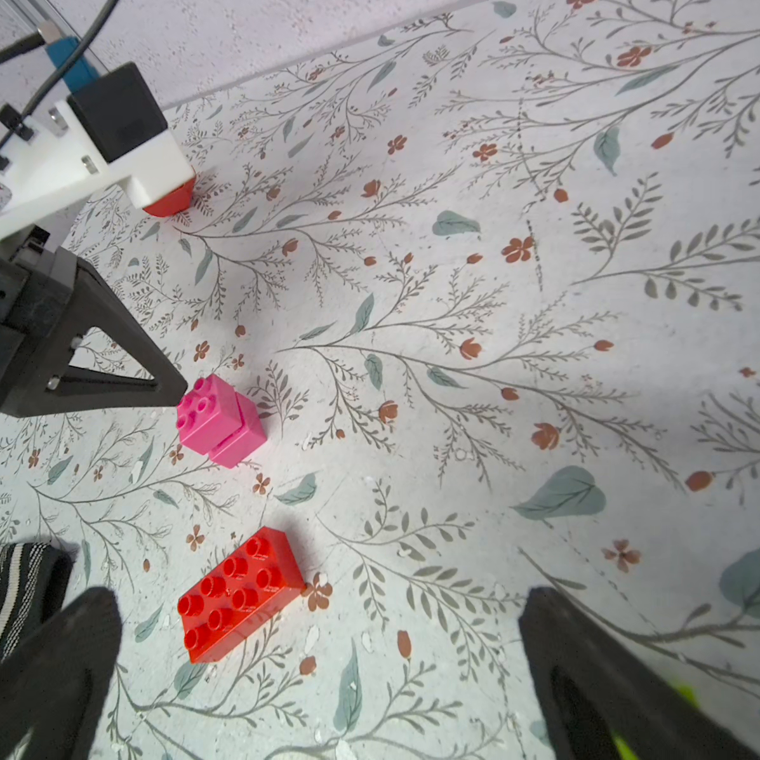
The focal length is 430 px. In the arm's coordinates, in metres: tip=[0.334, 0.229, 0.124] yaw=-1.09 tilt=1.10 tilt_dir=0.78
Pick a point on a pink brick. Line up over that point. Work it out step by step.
Pink brick: at (246, 438)
Where the gripper would land: (458, 635)
Error right in the picture ≈ -0.108 m
Error up in the picture ≈ 0.097 m
Picture right, in the arm's axes = (cos(yaw), sin(yaw)) = (cos(-1.09), sin(-1.09)) = (0.462, -0.887)
Picture up, in the arm's axes = (-sin(yaw), cos(yaw)) = (0.887, 0.462)
Move = error right × picture right + error up × picture up = -0.108 × (0.462, -0.887) + 0.097 × (0.887, 0.462) = (0.036, 0.141) m
Target = tip + move = (0.334, 0.229) + (0.036, 0.141) = (0.370, 0.370) m
Length of the move = √(0.036² + 0.141²) = 0.146 m
Already lined up (within 0.02 m)? 0.146 ≥ 0.02, so no
